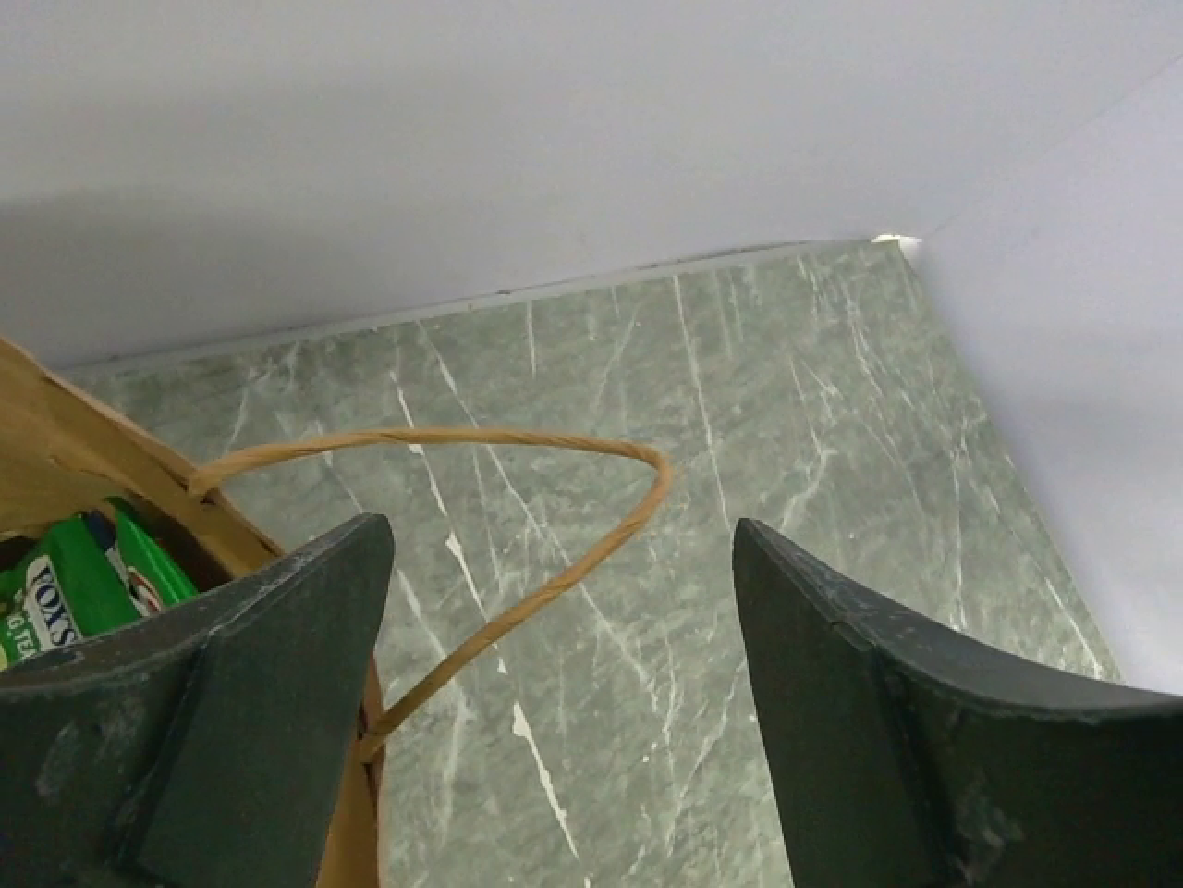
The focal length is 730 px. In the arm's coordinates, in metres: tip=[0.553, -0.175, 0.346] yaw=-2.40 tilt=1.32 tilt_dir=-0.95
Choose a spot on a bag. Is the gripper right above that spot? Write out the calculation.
Bag: pixel (71, 454)
Spot straight below the gripper: (364, 689)
Error right in the image ≈ -0.112 m
Error up in the image ≈ 0.027 m
Image right, in the arm's axes = (cos(yaw), sin(yaw)) = (cos(-2.40), sin(-2.40)) = (-0.737, -0.675)
Image up, in the arm's axes = (-sin(yaw), cos(yaw)) = (0.675, -0.737)
Move = error right × image right + error up × image up = -0.112 × (-0.737, -0.675) + 0.027 × (0.675, -0.737) = (0.101, 0.056) m
Goal = tip + move = (0.553, -0.175) + (0.101, 0.056) = (0.654, -0.119) m
Distance to move = √(0.101² + 0.056²) = 0.115 m
Lined up (within 0.02 m)? 0.115 ≥ 0.02, so no
